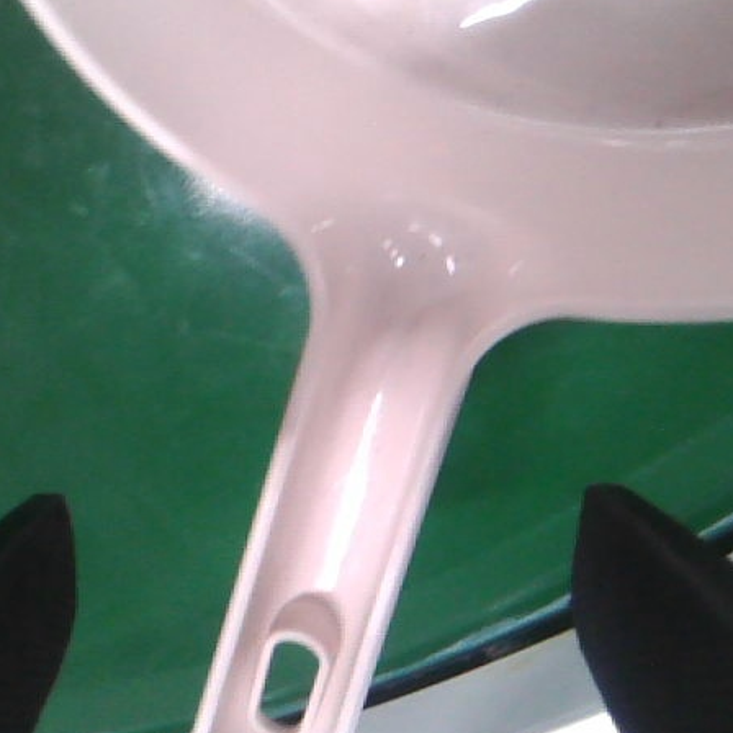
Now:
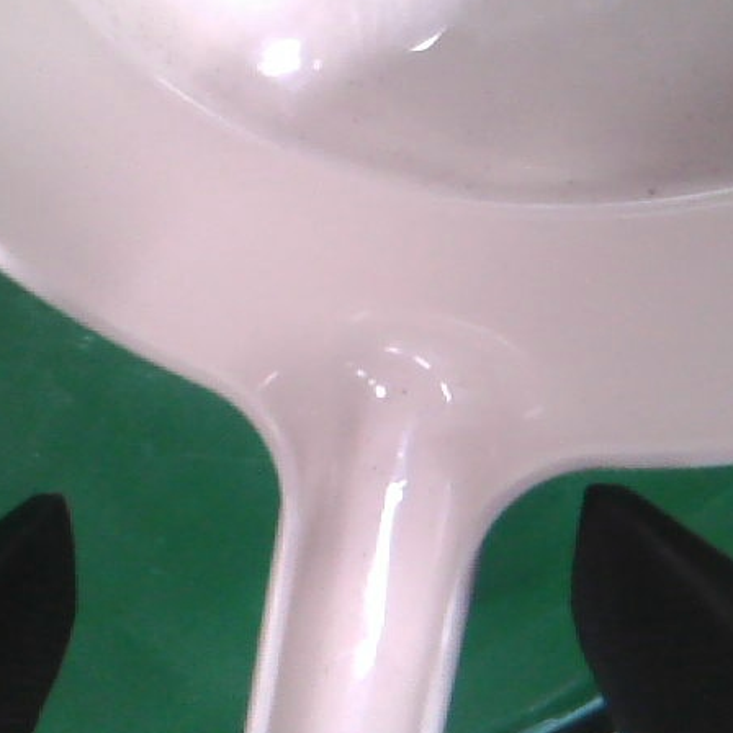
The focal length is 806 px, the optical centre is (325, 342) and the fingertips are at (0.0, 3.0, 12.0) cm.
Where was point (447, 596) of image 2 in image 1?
[430, 433]
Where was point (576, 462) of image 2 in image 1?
[549, 311]
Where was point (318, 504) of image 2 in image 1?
[340, 347]
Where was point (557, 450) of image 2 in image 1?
[534, 301]
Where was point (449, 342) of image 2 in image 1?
[459, 224]
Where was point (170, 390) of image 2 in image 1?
[212, 269]
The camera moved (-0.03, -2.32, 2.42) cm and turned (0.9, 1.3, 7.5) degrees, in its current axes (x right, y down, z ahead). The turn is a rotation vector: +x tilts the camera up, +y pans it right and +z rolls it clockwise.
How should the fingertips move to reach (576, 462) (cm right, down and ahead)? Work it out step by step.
In image 1: (549, 311)
Lens distortion: small
Corrected for the turn = (549, 311) rotated by (-0.9, -1.3, -7.5) degrees = (524, 296)
Parallax in y = 296 - 462 = -166 px
Pixels from centre = 296 - 342 = -46 px
Depth = (focal length * move down - pixels from centre * move ahead) / parallax = (806 * (-2.32) - (-46) * 2.42) / (-166) = (-1869.92 - (-111.32)) / (-166) = -1758.6 / (-166) = 10.6 cm
Right of the camera = (x - centre x) * depth / focal length = (576 - 325) * 10.6 / 806 = 3.3 cm
Down from the camera = (y - centre y) * depth / focal length = (462 - 342) * 10.6 / 806 = 1.6 cm
From the fingertips = (right, down, depth) - fingertips = (3.3, 1.6, 10.6) - (0.0, 3.0, 12.0) = (3.3, -1.4, -1.4) cm
Is that point where the fingertips would close? no
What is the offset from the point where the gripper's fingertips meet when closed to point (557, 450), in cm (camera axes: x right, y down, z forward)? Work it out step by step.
In image 1: (534, 301)
Lens distortion: small
Corrected for the turn = (534, 301) rotated by (-0.9, -1.3, -7.5) degrees = (508, 288)
Parallax in y = 288 - 450 = -162 px
Pixels from centre = 288 - 342 = -54 px
Depth = (focal length * move down - pixels from centre * move ahead) / parallax = (806 * (-2.32) - (-54) * 2.42) / (-162) = (-1869.92 - (-130.68)) / (-162) = -1739.24 / (-162) = 10.7 cm
Right of the camera = (x - centre x) * depth / focal length = (557 - 325) * 10.7 / 806 = 3.1 cm
Down from the camera = (y - centre y) * depth / focal length = (450 - 342) * 10.7 / 806 = 1.4 cm
From the fingertips = (right, down, depth) - fingertips = (3.1, 1.4, 10.7) - (0.0, 3.0, 12.0) = (3.1, -1.6, -1.3) cm
Is that point where the fingertips would close? no
